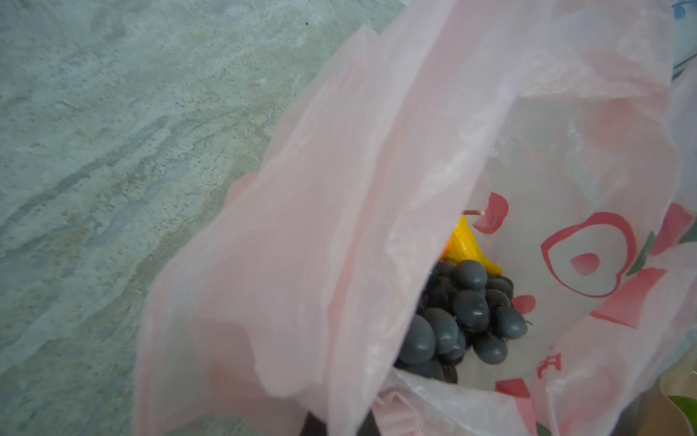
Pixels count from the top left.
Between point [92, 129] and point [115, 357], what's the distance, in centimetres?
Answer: About 11.7cm
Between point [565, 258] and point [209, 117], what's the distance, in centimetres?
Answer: About 27.6cm
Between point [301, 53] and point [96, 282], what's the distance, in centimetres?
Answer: About 22.0cm
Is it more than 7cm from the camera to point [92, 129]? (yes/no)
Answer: Yes
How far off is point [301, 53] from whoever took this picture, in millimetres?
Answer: About 226mm
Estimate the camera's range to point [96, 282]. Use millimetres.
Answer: About 119mm
